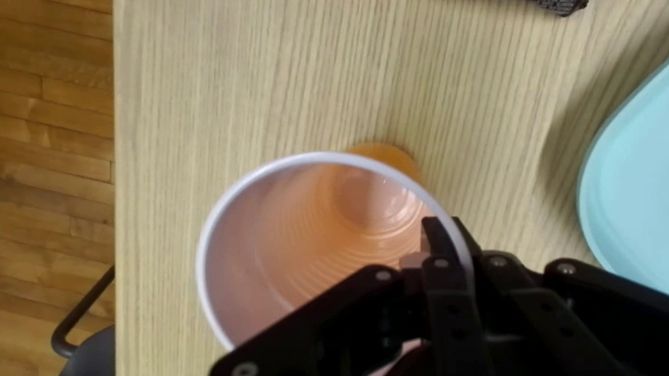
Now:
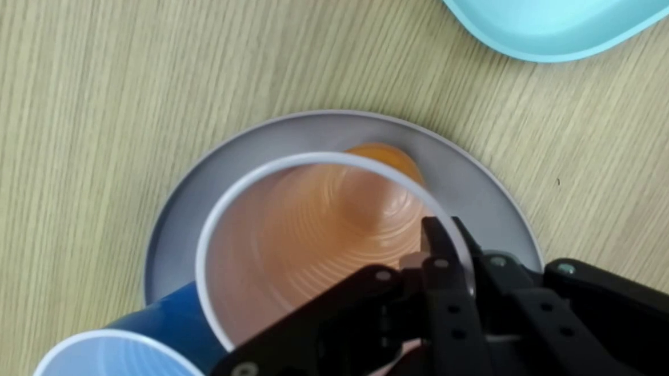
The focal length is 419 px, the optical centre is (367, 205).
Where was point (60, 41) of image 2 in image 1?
hidden
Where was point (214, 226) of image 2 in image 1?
moved
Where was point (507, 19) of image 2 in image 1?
out of view
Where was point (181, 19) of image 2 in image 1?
hidden
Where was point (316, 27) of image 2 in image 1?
hidden
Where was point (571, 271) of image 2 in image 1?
on the gripper
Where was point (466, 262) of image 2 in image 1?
on the gripper
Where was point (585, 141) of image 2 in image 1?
out of view
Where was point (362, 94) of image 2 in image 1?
out of view
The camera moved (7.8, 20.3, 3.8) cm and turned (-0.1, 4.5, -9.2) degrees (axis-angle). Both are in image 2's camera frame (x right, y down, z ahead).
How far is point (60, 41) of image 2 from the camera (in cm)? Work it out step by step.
In image 1: hidden, so can't triangulate
Estimated depth ≈ 25.2 cm
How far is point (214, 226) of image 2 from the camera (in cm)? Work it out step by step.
In image 1: it moved, so can't triangulate
Estimated depth ≈ 15.3 cm
